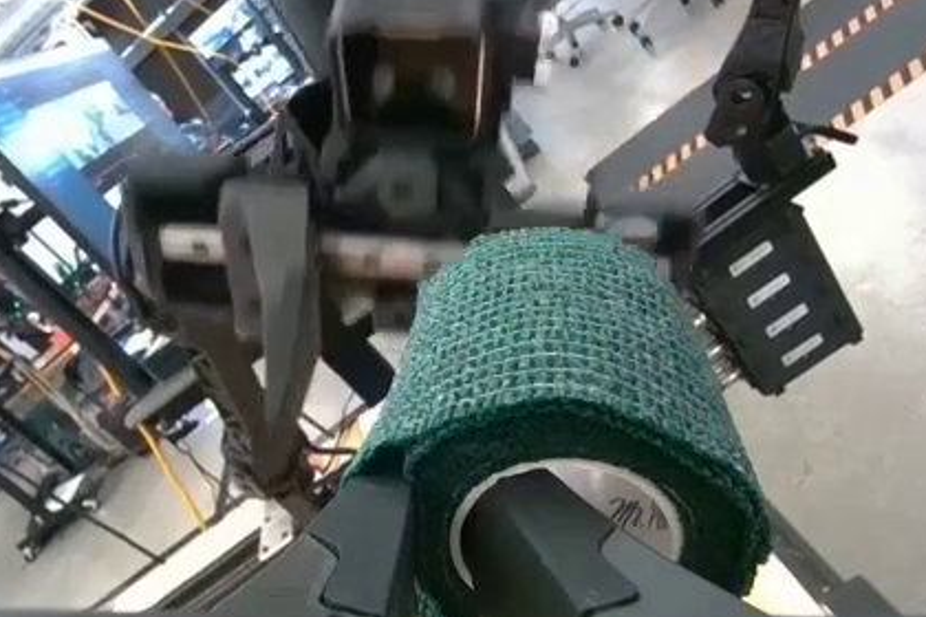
**Horizontal alignment with the green woven bandage roll requires moving which way, left or right? Answer in JSON.**
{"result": "right"}

**In the wrist-mounted camera's picture, how far above or below the tool's aim does the green woven bandage roll appear (inches)? Roughly is fine. Answer in JSON. Use signs: + is up.**
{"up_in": 1}

**Need depth of the green woven bandage roll from the camera. (Unit: inches) Roughly is fine. Answer in JSON.**
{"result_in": 4}

